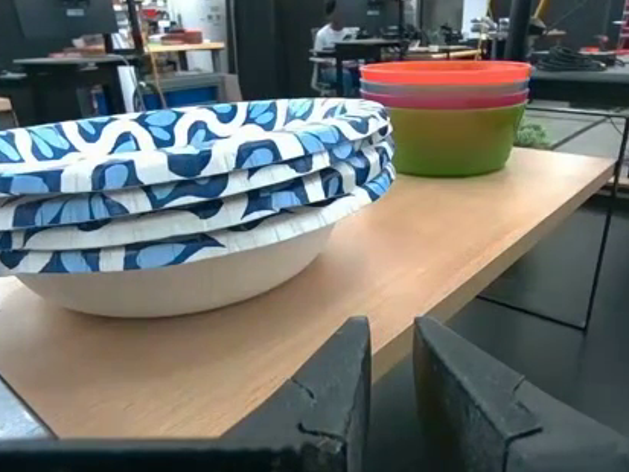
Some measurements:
From where the camera sits, does point [128, 242] lie nearer than point [220, 293]? Answer: Yes.
Is point [593, 79] less than 200 centimetres from the camera? Answer: Yes.
Can you tell if the light-brown wooden shelf at [466, 233] is more than 10 centimetres away from the camera? Answer: Yes.
